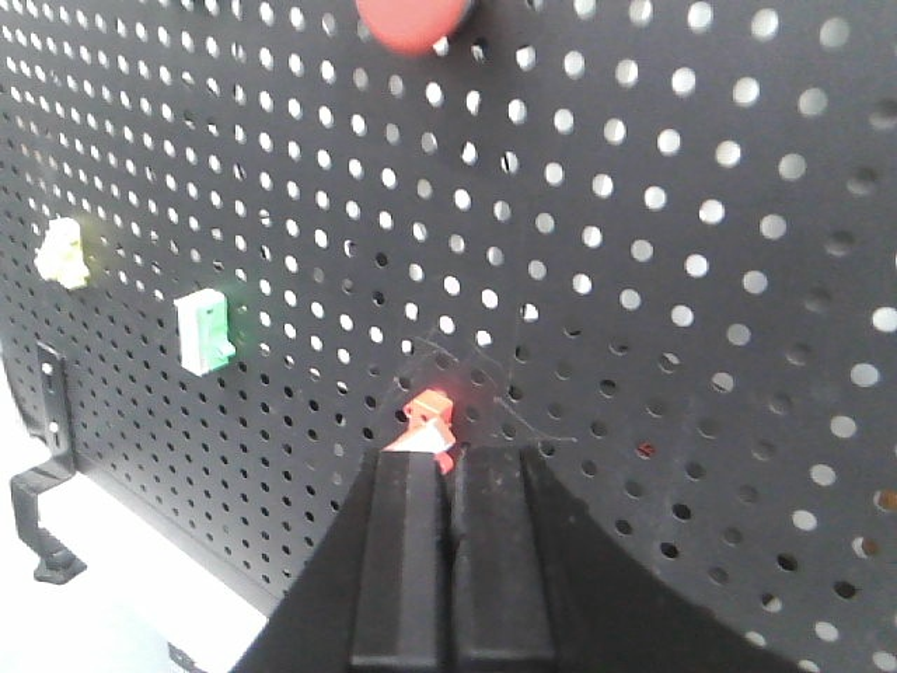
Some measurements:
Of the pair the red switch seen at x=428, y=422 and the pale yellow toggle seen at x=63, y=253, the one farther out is the pale yellow toggle.
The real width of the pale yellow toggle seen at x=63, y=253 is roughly 0.027 m.
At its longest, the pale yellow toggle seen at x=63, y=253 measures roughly 0.037 m.
